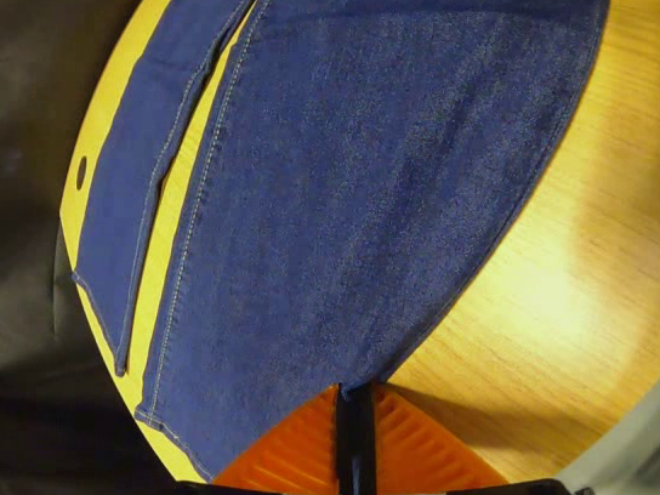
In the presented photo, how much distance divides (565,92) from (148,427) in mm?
416

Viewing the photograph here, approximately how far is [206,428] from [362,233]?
0.632 feet

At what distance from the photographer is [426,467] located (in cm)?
8.5

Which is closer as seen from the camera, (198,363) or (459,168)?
(459,168)

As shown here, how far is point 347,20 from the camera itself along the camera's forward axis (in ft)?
0.526

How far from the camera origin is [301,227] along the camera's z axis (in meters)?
0.172

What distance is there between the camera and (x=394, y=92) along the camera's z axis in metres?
0.141

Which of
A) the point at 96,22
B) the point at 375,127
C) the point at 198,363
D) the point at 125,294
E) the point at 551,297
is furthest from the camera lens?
the point at 96,22

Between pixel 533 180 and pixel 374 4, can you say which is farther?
pixel 374 4

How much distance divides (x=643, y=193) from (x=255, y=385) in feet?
0.643

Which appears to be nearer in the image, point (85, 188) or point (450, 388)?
point (450, 388)

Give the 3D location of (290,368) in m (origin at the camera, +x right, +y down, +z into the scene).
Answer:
(-0.019, 0.064, 0.174)

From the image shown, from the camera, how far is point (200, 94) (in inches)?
10.20

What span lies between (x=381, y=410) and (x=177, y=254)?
0.619 ft

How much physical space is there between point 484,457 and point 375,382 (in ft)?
0.178

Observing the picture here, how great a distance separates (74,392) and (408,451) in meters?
0.832

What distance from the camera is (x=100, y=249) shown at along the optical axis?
0.395 m

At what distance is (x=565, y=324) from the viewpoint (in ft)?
0.325

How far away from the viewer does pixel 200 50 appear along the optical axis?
0.263 metres

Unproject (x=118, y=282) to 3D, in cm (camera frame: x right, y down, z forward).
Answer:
(-21.0, 4.0, 34.3)

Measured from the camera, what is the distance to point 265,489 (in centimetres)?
7.8

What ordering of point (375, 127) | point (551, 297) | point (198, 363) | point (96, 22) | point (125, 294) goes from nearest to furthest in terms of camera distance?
point (551, 297), point (375, 127), point (198, 363), point (125, 294), point (96, 22)

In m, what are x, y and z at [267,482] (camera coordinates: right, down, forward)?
(-0.017, 0.068, 0.081)
